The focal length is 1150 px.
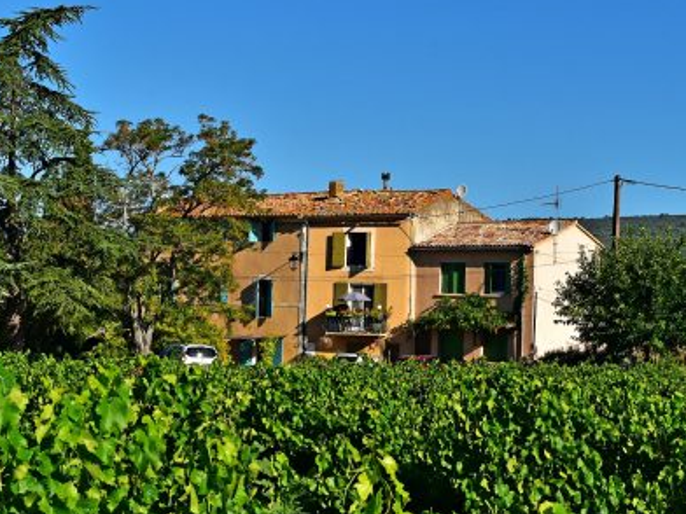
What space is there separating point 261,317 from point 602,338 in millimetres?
13971

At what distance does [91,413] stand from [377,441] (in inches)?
225

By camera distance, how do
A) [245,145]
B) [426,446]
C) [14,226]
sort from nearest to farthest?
1. [426,446]
2. [14,226]
3. [245,145]

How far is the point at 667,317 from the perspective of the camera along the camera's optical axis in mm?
32999

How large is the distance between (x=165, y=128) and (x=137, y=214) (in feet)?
9.56

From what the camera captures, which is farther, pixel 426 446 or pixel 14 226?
pixel 14 226

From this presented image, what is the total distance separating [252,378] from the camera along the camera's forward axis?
50.7ft

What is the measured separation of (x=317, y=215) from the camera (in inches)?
1655

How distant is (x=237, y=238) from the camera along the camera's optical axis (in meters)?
38.6

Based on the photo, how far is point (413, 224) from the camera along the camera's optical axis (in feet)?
134

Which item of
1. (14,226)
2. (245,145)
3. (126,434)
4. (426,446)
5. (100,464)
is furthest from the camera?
(245,145)

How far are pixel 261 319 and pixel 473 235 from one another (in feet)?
27.8

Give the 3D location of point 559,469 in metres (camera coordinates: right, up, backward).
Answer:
(1.79, -1.77, -9.47)

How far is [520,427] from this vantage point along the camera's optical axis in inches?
411

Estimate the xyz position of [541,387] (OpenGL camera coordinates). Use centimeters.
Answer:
(207, -136, -1189)

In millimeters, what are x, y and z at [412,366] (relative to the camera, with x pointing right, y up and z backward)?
(1249, -1972, -20730)

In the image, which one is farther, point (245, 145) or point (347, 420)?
point (245, 145)

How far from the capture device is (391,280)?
134ft

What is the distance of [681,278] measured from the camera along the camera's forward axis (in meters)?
33.3

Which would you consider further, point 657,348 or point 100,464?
point 657,348

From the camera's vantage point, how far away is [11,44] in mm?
31716

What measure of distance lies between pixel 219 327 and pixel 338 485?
27673 millimetres

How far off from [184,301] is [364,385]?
71.7 feet
